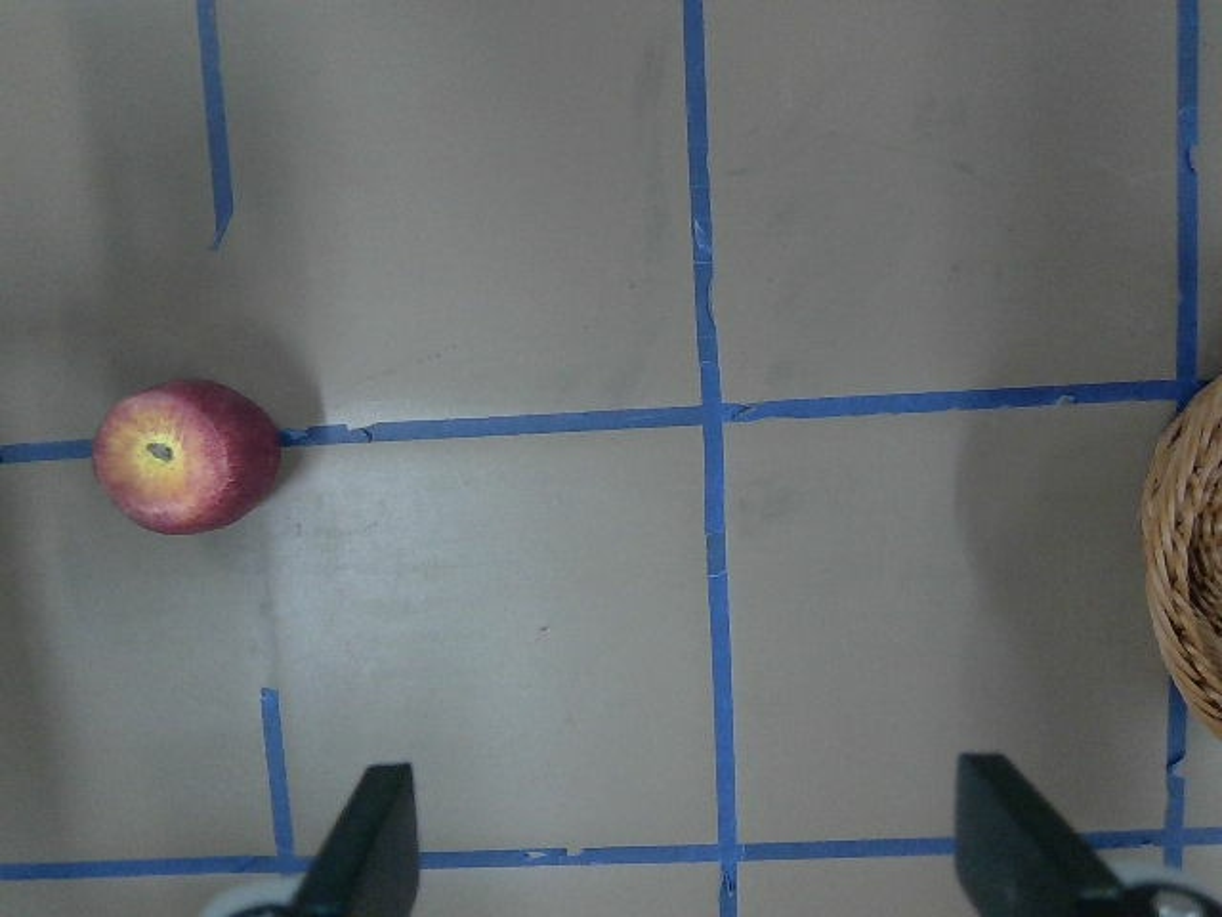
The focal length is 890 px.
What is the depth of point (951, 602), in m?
0.458
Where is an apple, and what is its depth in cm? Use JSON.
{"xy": [184, 449], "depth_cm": 40.3}
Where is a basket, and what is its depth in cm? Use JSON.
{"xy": [1180, 501], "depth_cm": 37.4}
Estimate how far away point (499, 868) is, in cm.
48.7
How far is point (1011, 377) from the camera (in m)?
0.443
